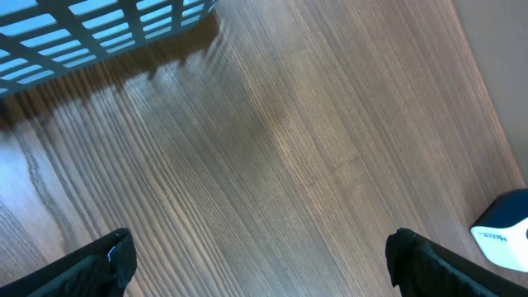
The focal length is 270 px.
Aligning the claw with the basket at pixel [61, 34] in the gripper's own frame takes 13.3 cm left and 6.4 cm up.
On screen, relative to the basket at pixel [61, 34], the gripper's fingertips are lower.
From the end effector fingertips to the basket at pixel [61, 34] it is 18.9 cm.
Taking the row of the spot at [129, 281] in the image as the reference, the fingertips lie above it.
